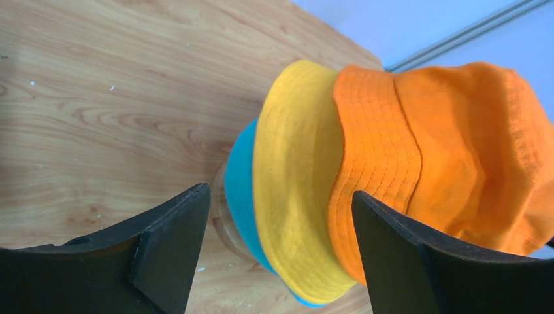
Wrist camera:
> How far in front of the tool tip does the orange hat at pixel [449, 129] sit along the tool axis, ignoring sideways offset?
2.0 inches.
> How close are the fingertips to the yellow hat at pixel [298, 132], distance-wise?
3.1 inches.
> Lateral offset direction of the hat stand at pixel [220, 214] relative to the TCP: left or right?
Left.
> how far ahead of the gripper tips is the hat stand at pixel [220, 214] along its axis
3.3 inches.
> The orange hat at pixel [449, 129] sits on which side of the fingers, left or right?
Right.
